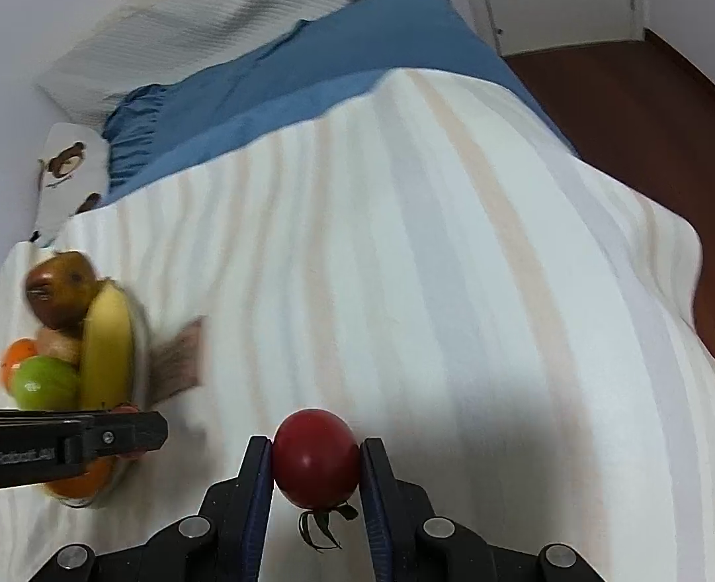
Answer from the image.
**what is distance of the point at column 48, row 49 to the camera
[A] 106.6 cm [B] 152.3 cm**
[A] 106.6 cm

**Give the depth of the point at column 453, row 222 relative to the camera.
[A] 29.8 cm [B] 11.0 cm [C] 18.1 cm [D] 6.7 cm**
[C] 18.1 cm

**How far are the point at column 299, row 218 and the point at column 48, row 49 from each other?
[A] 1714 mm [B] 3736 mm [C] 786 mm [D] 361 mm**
[A] 1714 mm

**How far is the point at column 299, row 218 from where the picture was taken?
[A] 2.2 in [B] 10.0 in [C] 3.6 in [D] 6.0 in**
[B] 10.0 in

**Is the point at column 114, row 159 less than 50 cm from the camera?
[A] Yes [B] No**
[B] No

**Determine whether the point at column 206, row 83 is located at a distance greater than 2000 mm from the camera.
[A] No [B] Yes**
[A] No

